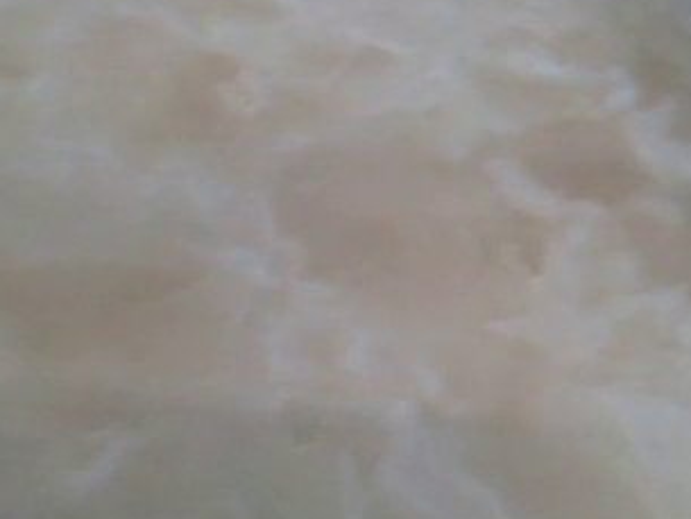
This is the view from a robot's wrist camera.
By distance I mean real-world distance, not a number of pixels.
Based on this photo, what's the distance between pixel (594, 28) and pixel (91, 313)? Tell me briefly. 199 mm or so.
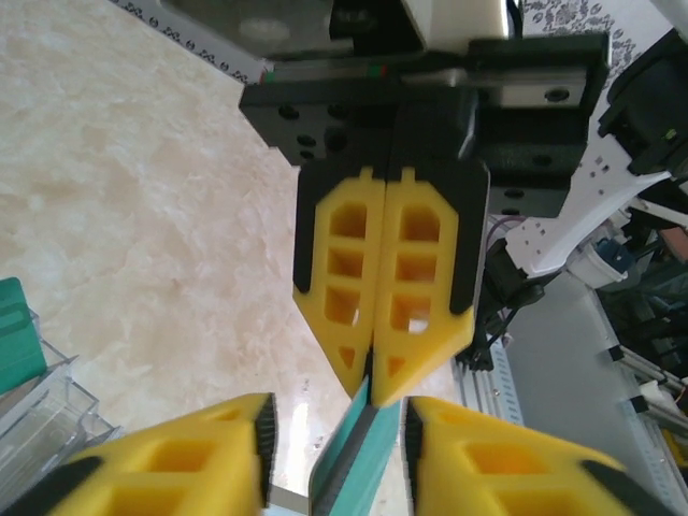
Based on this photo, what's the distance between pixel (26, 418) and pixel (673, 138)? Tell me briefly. 502 mm or so.
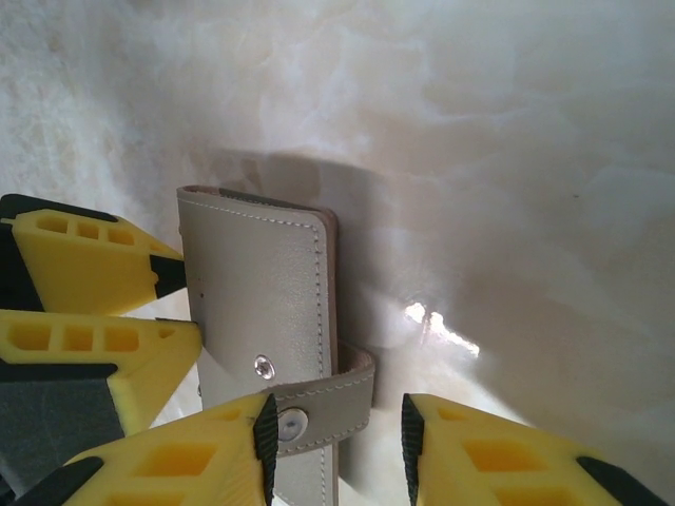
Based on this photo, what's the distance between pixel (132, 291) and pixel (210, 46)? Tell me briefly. 102 mm or so.
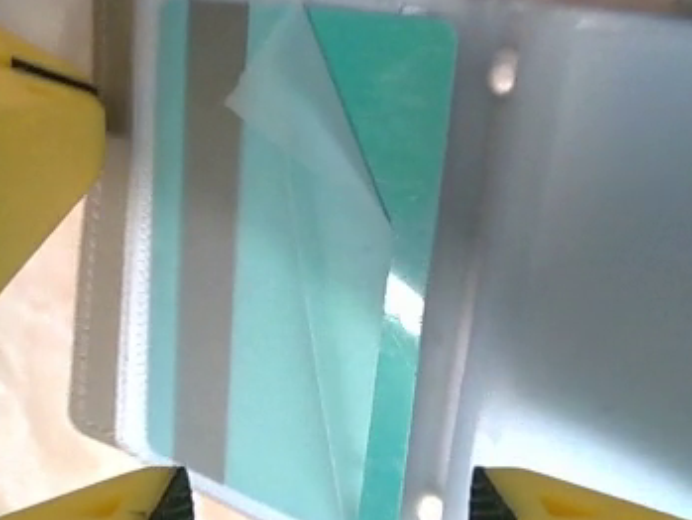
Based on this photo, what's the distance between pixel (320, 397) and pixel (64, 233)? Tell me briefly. 68 mm or so.
